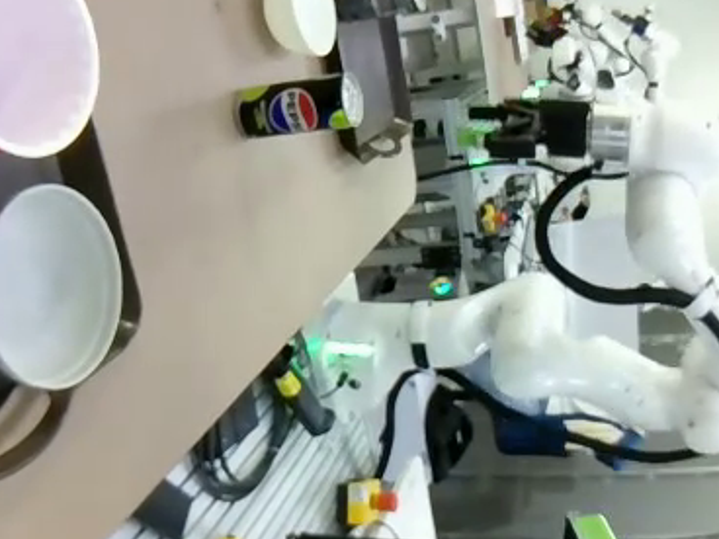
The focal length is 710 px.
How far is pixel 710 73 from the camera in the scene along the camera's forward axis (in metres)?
4.495

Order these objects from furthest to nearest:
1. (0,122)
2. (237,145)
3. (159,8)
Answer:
(237,145) > (159,8) > (0,122)

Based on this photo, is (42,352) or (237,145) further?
(237,145)

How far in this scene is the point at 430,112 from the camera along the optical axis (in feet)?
9.074

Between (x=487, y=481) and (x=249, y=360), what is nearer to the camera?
(x=249, y=360)

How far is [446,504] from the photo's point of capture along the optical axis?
14.119 feet

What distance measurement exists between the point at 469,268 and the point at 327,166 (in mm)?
2099

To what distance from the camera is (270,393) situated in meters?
1.009

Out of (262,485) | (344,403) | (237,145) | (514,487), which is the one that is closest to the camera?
(237,145)

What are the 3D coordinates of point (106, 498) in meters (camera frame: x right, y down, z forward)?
(-0.182, 0.165, 0.469)

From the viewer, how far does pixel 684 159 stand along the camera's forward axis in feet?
2.619

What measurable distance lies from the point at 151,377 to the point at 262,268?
21.0 centimetres

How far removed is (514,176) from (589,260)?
1.607ft

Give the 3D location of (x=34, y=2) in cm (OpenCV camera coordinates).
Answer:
(-15.6, -12.9, 30.1)

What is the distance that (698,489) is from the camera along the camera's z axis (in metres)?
3.976

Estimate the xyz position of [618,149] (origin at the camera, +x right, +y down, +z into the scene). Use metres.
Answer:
(0.315, -0.146, 0.815)

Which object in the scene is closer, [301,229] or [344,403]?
[301,229]

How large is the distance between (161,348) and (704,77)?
4.976 m

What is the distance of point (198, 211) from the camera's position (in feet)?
1.981

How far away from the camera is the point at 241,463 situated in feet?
3.012

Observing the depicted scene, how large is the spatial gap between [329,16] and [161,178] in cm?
33.0

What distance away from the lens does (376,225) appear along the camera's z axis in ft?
3.476

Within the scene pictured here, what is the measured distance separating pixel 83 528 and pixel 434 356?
29.61 inches
